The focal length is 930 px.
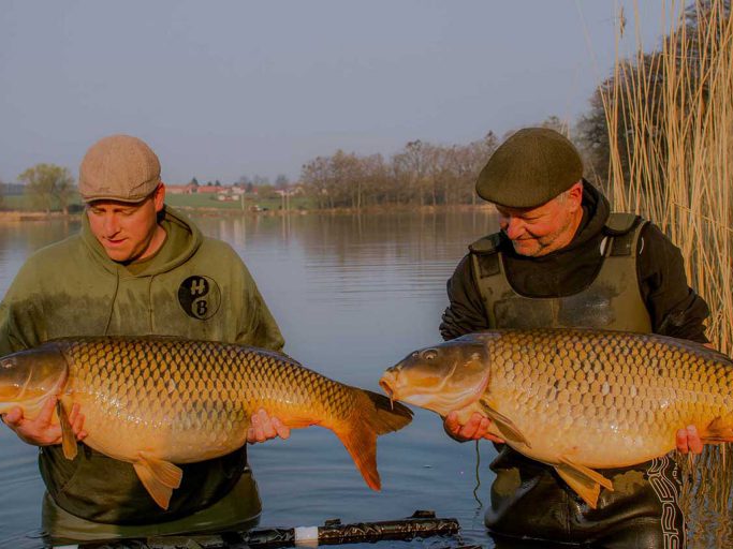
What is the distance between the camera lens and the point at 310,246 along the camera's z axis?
2407cm

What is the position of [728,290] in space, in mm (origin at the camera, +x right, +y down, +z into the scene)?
(1794, 77, 4640)

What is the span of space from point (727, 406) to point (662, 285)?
57 cm

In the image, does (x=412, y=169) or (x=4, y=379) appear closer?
(x=4, y=379)

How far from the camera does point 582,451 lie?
9.90 feet

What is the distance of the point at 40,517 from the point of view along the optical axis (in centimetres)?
499

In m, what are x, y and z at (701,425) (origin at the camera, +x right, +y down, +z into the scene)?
(1.07, 0.48, 2.99)

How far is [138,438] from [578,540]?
5.34 ft

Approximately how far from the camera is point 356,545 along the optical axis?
3.88 metres

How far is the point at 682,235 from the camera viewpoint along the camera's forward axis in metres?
4.88

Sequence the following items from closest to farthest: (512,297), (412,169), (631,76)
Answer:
(512,297)
(631,76)
(412,169)

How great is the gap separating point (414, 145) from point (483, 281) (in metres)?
73.3

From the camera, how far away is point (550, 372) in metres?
3.03

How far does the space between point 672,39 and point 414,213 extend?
52.8m

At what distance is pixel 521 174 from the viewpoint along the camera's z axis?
10.7ft

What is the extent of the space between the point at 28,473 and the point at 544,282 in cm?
372

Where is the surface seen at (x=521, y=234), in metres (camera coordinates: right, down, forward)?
(0.56, -0.15, 3.39)

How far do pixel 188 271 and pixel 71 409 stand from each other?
0.82 m

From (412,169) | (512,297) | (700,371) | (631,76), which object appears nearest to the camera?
(700,371)

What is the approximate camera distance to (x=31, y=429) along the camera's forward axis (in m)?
3.13

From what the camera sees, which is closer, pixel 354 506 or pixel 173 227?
pixel 173 227

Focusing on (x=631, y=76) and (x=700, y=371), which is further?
(x=631, y=76)

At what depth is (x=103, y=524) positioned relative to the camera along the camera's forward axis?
364cm
